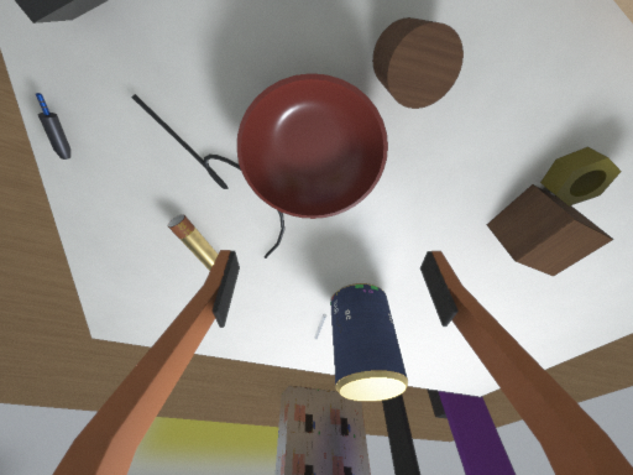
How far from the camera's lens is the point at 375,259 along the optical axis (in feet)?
0.97

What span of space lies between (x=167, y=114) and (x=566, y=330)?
598 millimetres

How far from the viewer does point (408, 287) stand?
333mm

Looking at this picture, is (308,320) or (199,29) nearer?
(199,29)

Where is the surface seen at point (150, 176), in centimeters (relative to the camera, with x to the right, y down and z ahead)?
(-14.2, -5.2, 22.4)

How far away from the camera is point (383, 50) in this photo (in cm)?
14.6

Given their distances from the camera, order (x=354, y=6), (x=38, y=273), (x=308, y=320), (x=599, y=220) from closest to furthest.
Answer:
(x=354, y=6) < (x=599, y=220) < (x=308, y=320) < (x=38, y=273)

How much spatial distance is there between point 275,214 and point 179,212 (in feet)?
0.29

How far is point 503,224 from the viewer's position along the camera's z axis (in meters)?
0.25

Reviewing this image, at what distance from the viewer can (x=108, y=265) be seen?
0.977 ft

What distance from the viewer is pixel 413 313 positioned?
1.227 ft

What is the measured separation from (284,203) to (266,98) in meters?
0.08

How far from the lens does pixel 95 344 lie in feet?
6.98

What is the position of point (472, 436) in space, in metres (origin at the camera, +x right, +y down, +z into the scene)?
(1.127, 1.429, 1.894)

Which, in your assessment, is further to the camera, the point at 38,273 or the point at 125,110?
the point at 38,273

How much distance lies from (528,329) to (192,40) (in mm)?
545

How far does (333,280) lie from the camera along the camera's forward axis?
1.054ft
